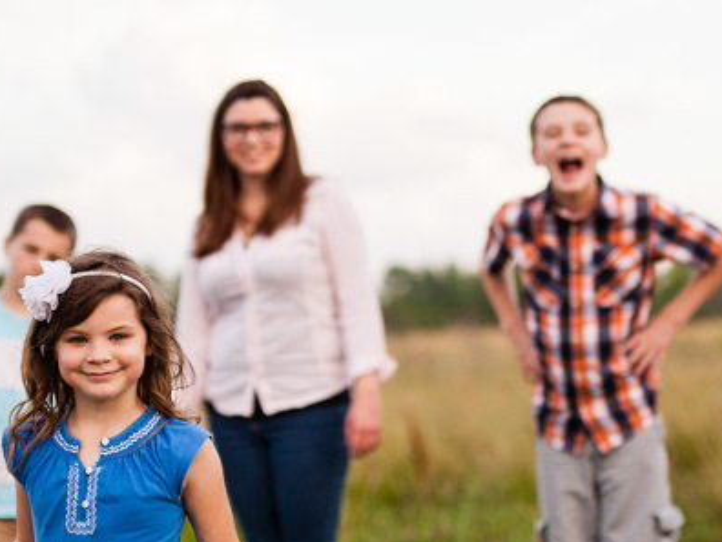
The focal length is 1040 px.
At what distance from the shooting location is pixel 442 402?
970 centimetres

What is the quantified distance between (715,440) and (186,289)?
541cm

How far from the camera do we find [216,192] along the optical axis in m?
3.95

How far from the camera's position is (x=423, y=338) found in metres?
14.7

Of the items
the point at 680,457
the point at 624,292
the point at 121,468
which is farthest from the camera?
the point at 680,457

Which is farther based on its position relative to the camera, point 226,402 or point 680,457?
point 680,457

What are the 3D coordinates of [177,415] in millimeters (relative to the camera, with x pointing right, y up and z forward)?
(-437, -346, 2522)

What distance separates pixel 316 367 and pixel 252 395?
24 cm

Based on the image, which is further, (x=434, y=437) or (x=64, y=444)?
(x=434, y=437)

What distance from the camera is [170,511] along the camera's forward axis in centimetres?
238

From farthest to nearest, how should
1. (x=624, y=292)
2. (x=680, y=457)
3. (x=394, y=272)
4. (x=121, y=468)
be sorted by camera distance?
1. (x=394, y=272)
2. (x=680, y=457)
3. (x=624, y=292)
4. (x=121, y=468)

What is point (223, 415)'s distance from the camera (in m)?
3.77

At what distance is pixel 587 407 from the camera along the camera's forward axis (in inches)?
136

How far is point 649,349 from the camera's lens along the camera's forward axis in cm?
351

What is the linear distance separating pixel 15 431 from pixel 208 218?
1.58m

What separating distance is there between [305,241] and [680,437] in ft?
17.4

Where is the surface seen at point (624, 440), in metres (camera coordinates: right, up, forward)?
(0.88, -0.56, 3.40)

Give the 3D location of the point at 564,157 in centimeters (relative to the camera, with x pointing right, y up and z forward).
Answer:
(69, 38, 353)

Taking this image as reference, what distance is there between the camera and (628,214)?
3582 millimetres

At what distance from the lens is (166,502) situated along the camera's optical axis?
2373 mm

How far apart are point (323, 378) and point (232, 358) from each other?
1.09 feet

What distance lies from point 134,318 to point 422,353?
11.2 m

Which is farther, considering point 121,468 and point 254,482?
point 254,482
